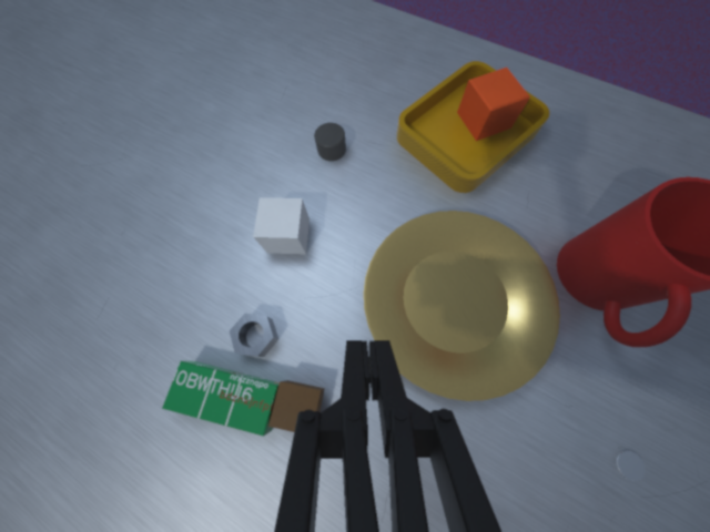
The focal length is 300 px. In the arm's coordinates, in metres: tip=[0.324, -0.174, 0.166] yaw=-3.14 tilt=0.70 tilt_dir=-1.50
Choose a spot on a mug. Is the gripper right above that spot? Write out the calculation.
Mug: pixel (640, 263)
Going straight down, the gripper lands at: (366, 357)
Error right in the picture ≈ 0.175 m
Error up in the picture ≈ 0.055 m
Picture right, in the arm's axes = (cos(yaw), sin(yaw)) = (cos(-3.14), sin(-3.14)) = (-1.000, -0.002)
Picture up, in the arm's axes = (-sin(yaw), cos(yaw)) = (0.002, -1.000)
Move = error right × picture right + error up × picture up = 0.175 × (-1.000, -0.002) + 0.055 × (0.002, -1.000) = (-0.175, -0.055) m
Target = tip + move = (0.324, -0.174) + (-0.175, -0.055) = (0.149, -0.229) m
Distance to move = √((-0.175)² + (-0.055)²) = 0.183 m
Lined up (within 0.02 m)? 0.183 ≥ 0.02, so no
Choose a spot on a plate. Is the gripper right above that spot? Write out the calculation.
Plate: pixel (462, 305)
Going straight down, the gripper lands at: (366, 357)
Error right in the picture ≈ 0.082 m
Error up in the picture ≈ 0.042 m
Picture right, in the arm's axes = (cos(yaw), sin(yaw)) = (cos(-3.14), sin(-3.14)) = (-1.000, -0.002)
Picture up, in the arm's axes = (-sin(yaw), cos(yaw)) = (0.002, -1.000)
Move = error right × picture right + error up × picture up = 0.082 × (-1.000, -0.002) + 0.042 × (0.002, -1.000) = (-0.082, -0.042) m
Target = tip + move = (0.324, -0.174) + (-0.082, -0.042) = (0.242, -0.216) m
Distance to move = √((-0.082)² + (-0.042)²) = 0.092 m
Lined up (within 0.02 m)? 0.092 ≥ 0.02, so no
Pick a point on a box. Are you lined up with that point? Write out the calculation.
Box: pixel (222, 397)
Going straight down, the gripper lands at: (366, 357)
Error right in the picture ≈ -0.107 m
Error up in the picture ≈ -0.029 m
Picture right, in the arm's axes = (cos(yaw), sin(yaw)) = (cos(-3.14), sin(-3.14)) = (-1.000, -0.002)
Picture up, in the arm's axes = (-sin(yaw), cos(yaw)) = (0.002, -1.000)
Move = error right × picture right + error up × picture up = -0.107 × (-1.000, -0.002) + (-0.029) × (0.002, -1.000) = (0.107, 0.029) m
Target = tip + move = (0.324, -0.174) + (0.107, 0.029) = (0.431, -0.145) m
Distance to move = √(0.107² + 0.029²) = 0.111 m
Lined up (within 0.02 m)? 0.111 ≥ 0.02, so no
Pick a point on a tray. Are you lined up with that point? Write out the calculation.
Tray: pixel (457, 137)
Going straight down, the gripper lands at: (366, 357)
Error right in the picture ≈ 0.098 m
Error up in the picture ≈ 0.218 m
Picture right, in the arm's axes = (cos(yaw), sin(yaw)) = (cos(-3.14), sin(-3.14)) = (-1.000, -0.002)
Picture up, in the arm's axes = (-sin(yaw), cos(yaw)) = (0.002, -1.000)
Move = error right × picture right + error up × picture up = 0.098 × (-1.000, -0.002) + 0.218 × (0.002, -1.000) = (-0.098, -0.218) m
Target = tip + move = (0.324, -0.174) + (-0.098, -0.218) = (0.226, -0.392) m
Distance to move = √((-0.098)² + (-0.218)²) = 0.239 m
Lined up (within 0.02 m)? 0.239 ≥ 0.02, so no
